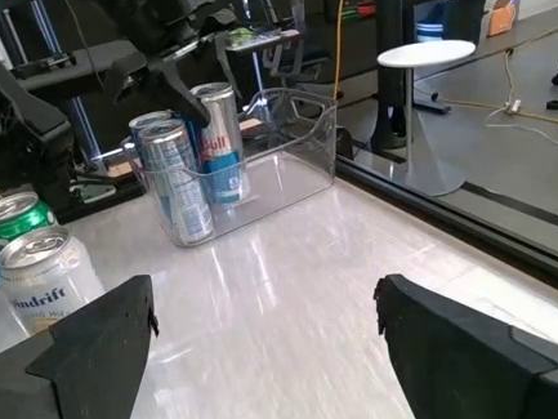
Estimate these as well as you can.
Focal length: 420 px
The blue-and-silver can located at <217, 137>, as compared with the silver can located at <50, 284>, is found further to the right in the image.
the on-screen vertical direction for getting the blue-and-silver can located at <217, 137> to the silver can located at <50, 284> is down
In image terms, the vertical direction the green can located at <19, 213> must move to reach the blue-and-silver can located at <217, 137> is up.
